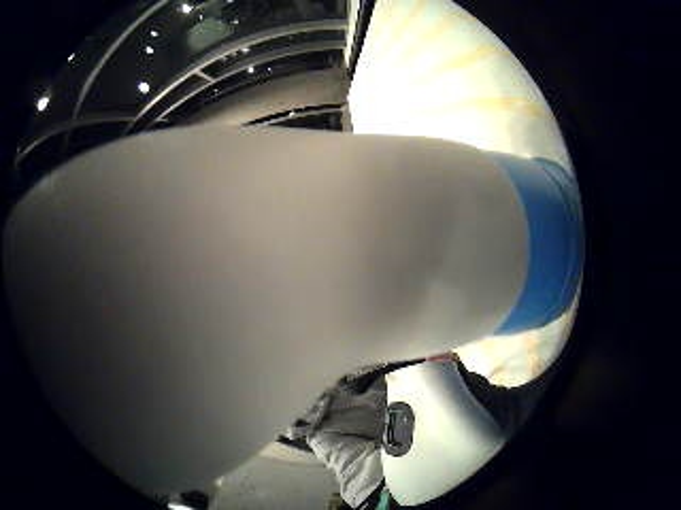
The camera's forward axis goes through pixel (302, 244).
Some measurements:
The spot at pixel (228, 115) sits 186 cm from the camera.
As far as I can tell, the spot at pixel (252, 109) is 185 cm from the camera.
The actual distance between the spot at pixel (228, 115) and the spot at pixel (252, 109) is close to 36 cm.
